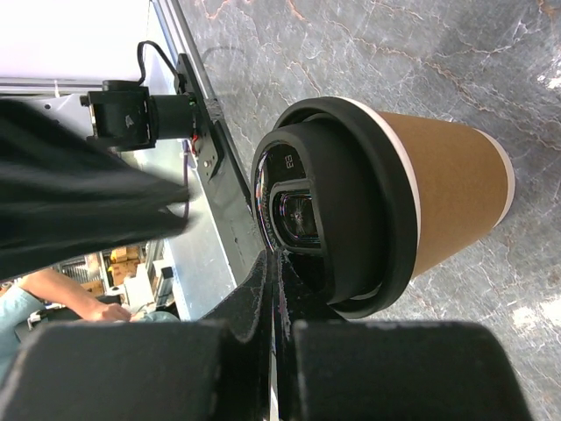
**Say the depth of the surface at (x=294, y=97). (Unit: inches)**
Approximately 12.0 in.

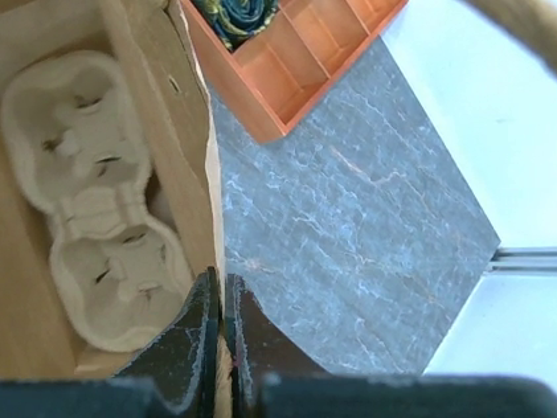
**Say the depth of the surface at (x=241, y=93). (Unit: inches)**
Approximately 19.2 in.

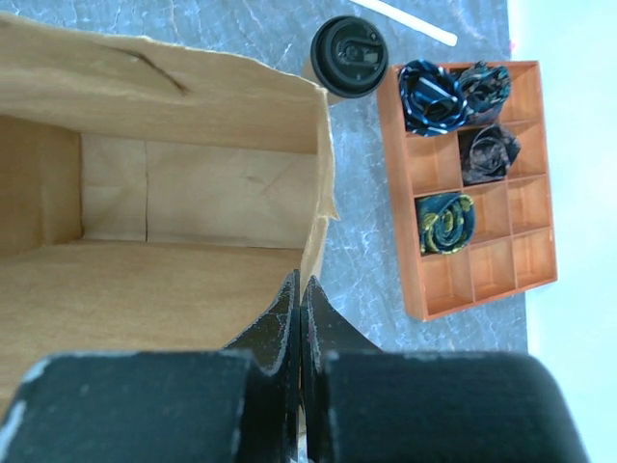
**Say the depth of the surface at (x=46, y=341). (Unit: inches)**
Approximately 8.5 in.

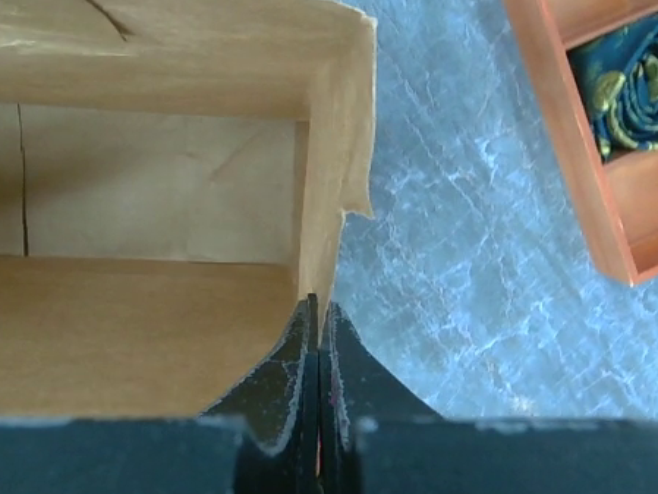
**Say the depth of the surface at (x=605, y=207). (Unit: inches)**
Approximately 15.4 in.

